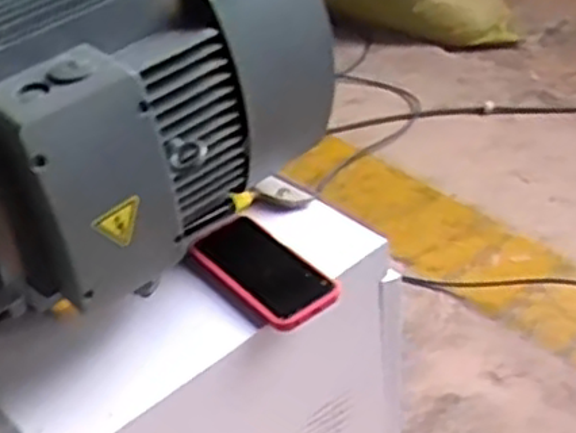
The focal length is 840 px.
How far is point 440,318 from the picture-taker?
71.55 inches

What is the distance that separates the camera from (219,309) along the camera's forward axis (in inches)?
34.11

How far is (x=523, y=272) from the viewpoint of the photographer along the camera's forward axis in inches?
73.42

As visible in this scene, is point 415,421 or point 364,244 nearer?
point 364,244

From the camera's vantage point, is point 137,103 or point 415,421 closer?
point 137,103

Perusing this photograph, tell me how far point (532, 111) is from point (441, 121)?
336 mm

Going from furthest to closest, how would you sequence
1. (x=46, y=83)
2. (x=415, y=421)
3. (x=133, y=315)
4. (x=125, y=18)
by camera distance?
(x=415, y=421) > (x=133, y=315) > (x=125, y=18) > (x=46, y=83)

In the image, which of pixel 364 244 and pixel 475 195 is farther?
pixel 475 195

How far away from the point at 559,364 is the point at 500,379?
0.116 m

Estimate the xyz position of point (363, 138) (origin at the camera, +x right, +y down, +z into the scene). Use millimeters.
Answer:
(240, -247, 2704)

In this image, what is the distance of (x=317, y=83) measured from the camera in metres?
0.884

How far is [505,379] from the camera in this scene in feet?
5.254

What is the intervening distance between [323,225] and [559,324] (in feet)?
3.212

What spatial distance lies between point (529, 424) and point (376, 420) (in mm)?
553

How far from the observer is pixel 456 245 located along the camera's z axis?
206.0 cm

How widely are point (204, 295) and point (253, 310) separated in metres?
0.062

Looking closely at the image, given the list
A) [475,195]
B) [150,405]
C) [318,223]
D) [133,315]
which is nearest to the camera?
[150,405]

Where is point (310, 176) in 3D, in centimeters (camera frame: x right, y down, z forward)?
(6.5, -11.5, 245.9)

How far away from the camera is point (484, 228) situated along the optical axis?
79.66 inches

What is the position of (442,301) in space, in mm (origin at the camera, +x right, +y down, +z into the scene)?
(342, 187, 1849)

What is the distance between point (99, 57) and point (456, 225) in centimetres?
154.4

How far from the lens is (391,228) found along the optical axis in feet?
7.381

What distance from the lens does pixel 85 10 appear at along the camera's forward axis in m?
0.717
